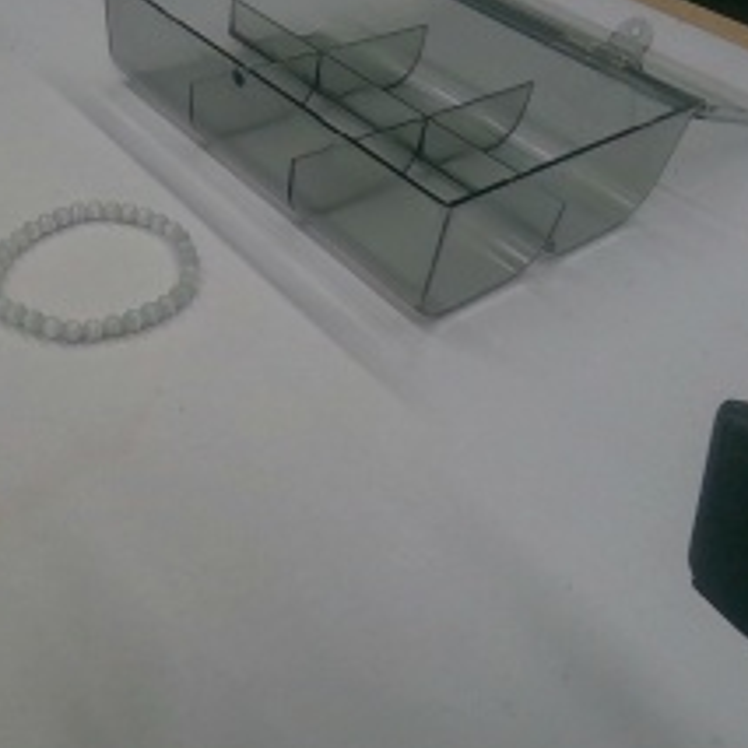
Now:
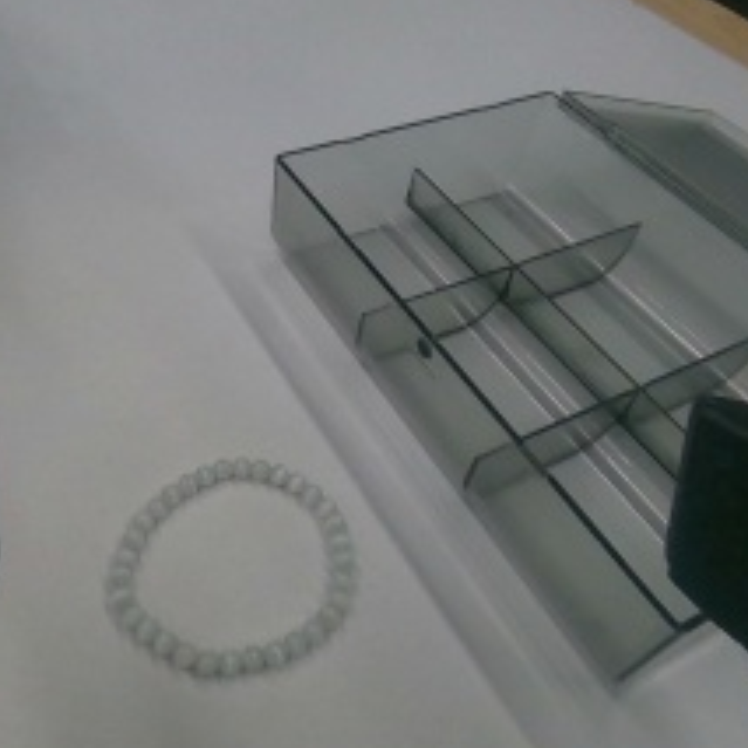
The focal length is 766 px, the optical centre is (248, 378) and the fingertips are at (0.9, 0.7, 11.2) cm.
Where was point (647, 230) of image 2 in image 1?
[431, 36]
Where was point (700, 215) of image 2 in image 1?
[467, 4]
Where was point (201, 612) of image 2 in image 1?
[64, 299]
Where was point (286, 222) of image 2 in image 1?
[119, 32]
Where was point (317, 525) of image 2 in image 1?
[165, 242]
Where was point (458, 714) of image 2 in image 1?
[297, 350]
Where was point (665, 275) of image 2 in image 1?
[453, 78]
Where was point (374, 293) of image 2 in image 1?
[196, 54]
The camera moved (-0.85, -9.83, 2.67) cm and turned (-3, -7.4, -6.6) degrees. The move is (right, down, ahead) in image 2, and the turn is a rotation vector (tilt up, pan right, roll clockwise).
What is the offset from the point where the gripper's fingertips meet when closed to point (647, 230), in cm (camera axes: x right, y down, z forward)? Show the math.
Match in image 1: (431, 36)
Lens distortion: small
With the camera's turn undone = (431, 36) rotated by (3, 7.4, 6.6) degrees = (590, 1)
Parallax in y = 1 - 230 = -229 px
Pixels from centre = 1 - 378 = -377 px
Depth = (focal length * move down - pixels from centre * move ahead) / parallax = (766 * (-9.83) - (-377) * 2.67) / (-229) = (-7529.78 - (-1006.59)) / (-229) = -6523.19 / (-229) = 28.5 cm
Right of the camera ~ 15.0 cm
Down from the camera ~ -5.6 cm
From the fingertips = (right, down, depth) - fingertips = (15.0, -5.6, 28.5) - (0.9, 0.7, 11.2) = (14.1, -6.3, 17.3) cm
Would the fingertips close on that exact spot? no
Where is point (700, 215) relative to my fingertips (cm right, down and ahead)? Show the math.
Match in image 1: (467, 4)
Lens distortion: small
With the camera's turn undone = (467, 4) rotated by (3, 7.4, 6.6) degrees = (635, -32)
Parallax in y = -32 - 215 = -247 px
Pixels from centre = -32 - 378 = -410 px
Depth = (focal length * move down - pixels from centre * move ahead) / parallax = (766 * (-9.83) - (-410) * 2.67) / (-247) = (-7529.78 - (-1094.7)) / (-247) = -6435.08 / (-247) = 26.1 cm
Right of the camera = (x - centre x) * depth / focal length = (700 - 248) * 26.1 / 766 = 15.4 cm
Down from the camera = (y - centre y) * depth / focal length = (215 - 378) * 26.1 / 766 = -5.6 cm
From the fingertips = (right, down, depth) - fingertips = (15.4, -5.6, 26.1) - (0.9, 0.7, 11.2) = (14.5, -6.3, 14.9) cm
Would the fingertips close on that exact spot? no
